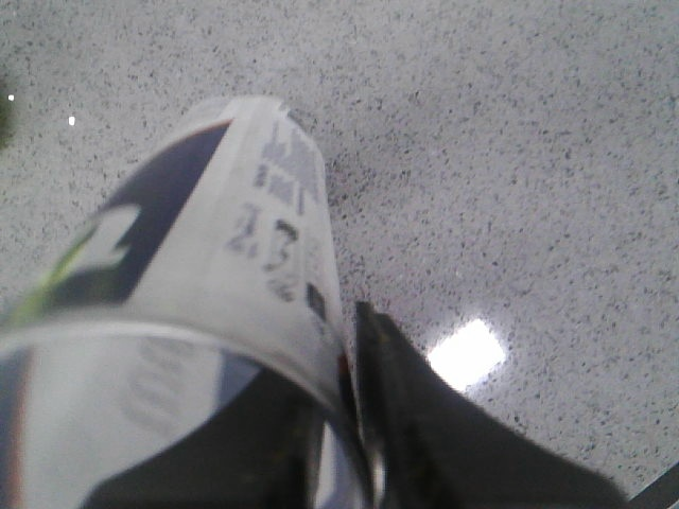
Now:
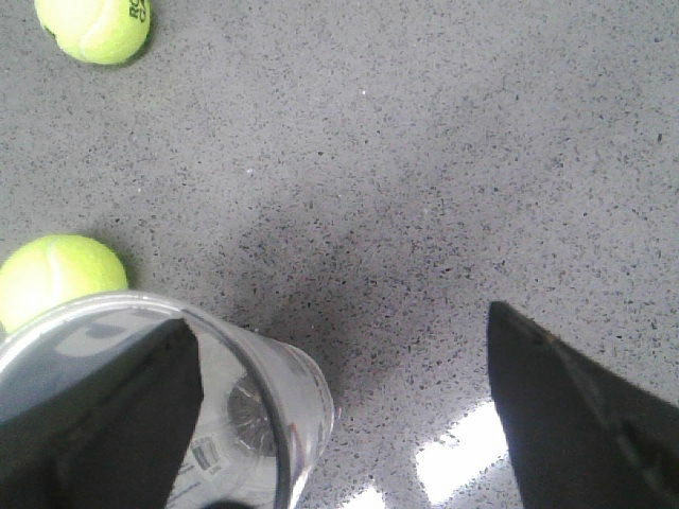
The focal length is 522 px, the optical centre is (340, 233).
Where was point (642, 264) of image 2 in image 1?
[558, 93]
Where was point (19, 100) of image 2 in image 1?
out of view
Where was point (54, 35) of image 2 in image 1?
out of view
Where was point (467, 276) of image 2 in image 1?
[377, 107]
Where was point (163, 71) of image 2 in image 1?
out of view
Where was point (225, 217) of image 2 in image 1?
[111, 44]
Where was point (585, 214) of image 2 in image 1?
[502, 43]
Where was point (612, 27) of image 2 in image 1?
out of view
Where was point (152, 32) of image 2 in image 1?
out of view
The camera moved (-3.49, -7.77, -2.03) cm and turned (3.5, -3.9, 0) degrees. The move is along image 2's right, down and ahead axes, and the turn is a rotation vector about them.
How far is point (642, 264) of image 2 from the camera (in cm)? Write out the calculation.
Match in image 1: (558, 93)
Lens distortion: small
Corrected for the turn = (558, 93) rotated by (-3.5, 3.9, 0) degrees = (597, 123)
Disparity in y = 123 - 264 = -141 px
Pixels from centre = 123 - 233 = -110 px
Depth = (focal length · move down - pixels from centre · move ahead) / disparity = (522 · (-7.77) - (-110) · (-2.03)) / (-141) = (-4055.94 - 223.3) / (-141) = -4279.24 / (-141) = 30.3 cm
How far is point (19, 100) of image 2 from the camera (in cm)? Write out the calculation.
Match in image 1: out of view, so can't triangulate
Estimated depth ≈ 35.8 cm
